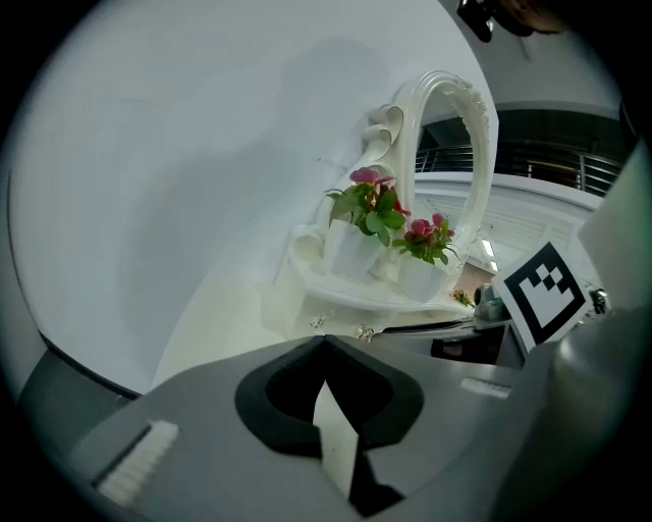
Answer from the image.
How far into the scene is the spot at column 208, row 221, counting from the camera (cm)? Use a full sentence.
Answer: The spot at column 208, row 221 is at a depth of 21 cm.
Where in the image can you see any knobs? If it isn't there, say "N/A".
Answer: column 318, row 322
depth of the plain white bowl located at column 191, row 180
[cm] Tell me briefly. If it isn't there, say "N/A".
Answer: N/A
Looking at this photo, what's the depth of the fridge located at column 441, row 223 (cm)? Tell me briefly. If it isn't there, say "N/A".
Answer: N/A
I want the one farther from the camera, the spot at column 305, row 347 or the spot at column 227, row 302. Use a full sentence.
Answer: In this photo, of the spot at column 305, row 347 and the spot at column 227, row 302, the more distant one is the spot at column 227, row 302.
